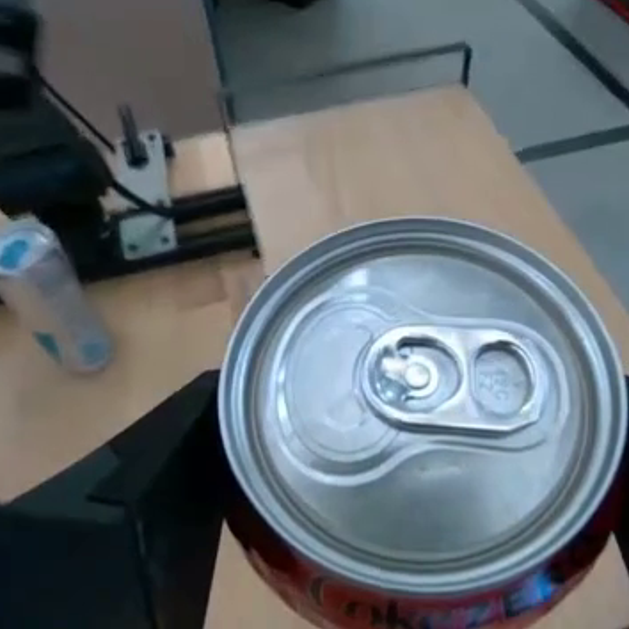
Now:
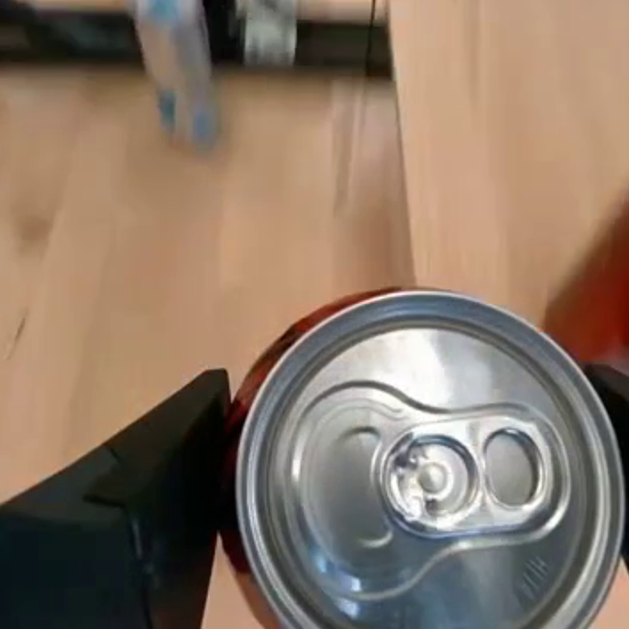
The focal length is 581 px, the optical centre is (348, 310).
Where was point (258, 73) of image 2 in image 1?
[142, 276]
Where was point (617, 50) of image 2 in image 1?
[484, 195]
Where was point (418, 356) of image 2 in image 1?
moved
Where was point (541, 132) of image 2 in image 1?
hidden
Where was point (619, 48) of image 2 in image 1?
[485, 193]
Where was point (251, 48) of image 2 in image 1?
[128, 242]
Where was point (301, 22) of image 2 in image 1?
[177, 202]
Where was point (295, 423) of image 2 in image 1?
moved
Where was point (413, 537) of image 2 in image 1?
moved
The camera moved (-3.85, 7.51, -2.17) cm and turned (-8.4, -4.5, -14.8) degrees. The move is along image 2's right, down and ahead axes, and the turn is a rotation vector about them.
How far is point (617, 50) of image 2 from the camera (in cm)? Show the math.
In image 1: (484, 195)
Lens distortion: small
With the camera's turn undone = (484, 195) rotated by (8.4, 4.5, 14.8) degrees = (577, 148)
Parallax in y = 148 - 50 = 98 px
Pixels from centre = 148 - 310 = -162 px
Depth = (focal length * move down - pixels from centre * move ahead) / parallax = (581 * 7.51 - (-162) * (-2.17)) / 98 = (4363.31 - 351.54) / 98 = 4011.77 / 98 = 40.9 cm
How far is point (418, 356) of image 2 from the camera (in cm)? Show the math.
In image 1: it moved, so can't triangulate
Depth: about 8.6 cm
